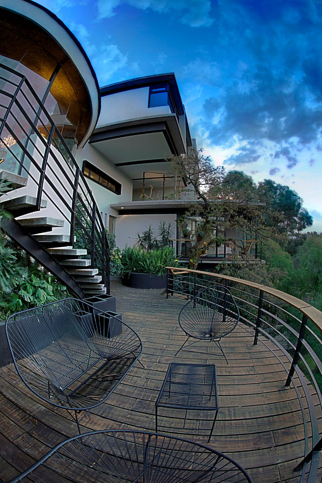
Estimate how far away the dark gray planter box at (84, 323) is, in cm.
327.8
